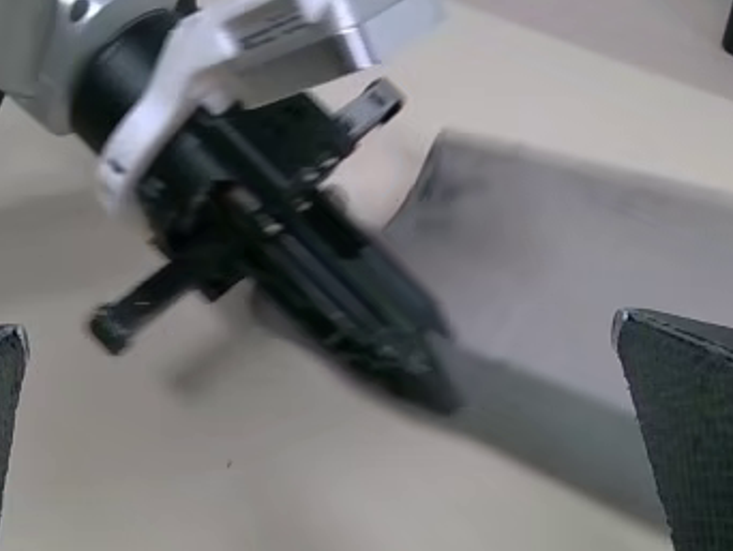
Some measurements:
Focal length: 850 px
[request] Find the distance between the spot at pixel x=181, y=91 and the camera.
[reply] 20.6cm
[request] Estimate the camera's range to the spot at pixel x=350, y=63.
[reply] 18.4cm
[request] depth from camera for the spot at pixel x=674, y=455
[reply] 9.4cm
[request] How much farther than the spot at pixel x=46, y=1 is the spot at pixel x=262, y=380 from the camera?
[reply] 4.2cm
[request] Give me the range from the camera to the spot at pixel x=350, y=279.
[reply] 23.5cm
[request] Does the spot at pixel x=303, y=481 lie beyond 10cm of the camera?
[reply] yes
